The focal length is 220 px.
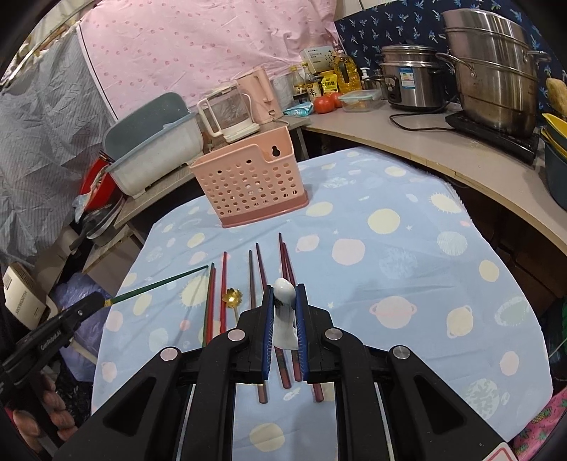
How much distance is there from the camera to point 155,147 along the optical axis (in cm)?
62.8

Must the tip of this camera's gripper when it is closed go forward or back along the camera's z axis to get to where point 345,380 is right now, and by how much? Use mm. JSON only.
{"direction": "back", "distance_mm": 78}

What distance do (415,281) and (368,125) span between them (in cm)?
53.4

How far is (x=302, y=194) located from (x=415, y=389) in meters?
0.38

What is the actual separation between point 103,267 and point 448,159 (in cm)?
120.1

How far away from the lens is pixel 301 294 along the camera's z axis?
106 mm

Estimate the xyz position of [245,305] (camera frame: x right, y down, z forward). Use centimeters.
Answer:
(-5.4, 8.9, 28.2)

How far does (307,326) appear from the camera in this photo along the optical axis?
0.268ft

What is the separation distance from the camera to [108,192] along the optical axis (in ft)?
2.34

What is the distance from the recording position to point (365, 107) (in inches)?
26.66

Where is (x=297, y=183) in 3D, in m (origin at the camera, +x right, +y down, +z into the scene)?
(0.022, -0.098, 0.387)

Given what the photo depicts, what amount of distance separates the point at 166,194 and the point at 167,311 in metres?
0.50

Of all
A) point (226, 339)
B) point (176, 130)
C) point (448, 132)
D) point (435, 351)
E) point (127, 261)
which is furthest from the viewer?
point (127, 261)

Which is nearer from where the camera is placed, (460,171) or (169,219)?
(460,171)

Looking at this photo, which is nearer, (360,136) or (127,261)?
(360,136)

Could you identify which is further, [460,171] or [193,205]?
[193,205]

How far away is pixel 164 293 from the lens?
0.35 meters

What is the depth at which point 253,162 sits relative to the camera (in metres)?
0.35

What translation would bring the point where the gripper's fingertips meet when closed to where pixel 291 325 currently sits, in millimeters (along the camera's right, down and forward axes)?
(2, 13, -10)

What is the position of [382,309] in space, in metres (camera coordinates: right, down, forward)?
(0.107, 0.078, 0.218)

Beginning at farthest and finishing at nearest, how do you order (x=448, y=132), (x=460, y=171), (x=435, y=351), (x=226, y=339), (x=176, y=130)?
(x=176, y=130)
(x=448, y=132)
(x=460, y=171)
(x=435, y=351)
(x=226, y=339)

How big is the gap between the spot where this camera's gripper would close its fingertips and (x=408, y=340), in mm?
149

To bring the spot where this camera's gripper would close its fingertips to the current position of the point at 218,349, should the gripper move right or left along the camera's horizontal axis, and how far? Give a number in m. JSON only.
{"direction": "left", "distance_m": 0.024}

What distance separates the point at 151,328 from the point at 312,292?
271 mm

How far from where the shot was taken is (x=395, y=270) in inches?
9.78

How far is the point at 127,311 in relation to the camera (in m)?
0.34

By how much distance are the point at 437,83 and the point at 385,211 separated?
622 millimetres
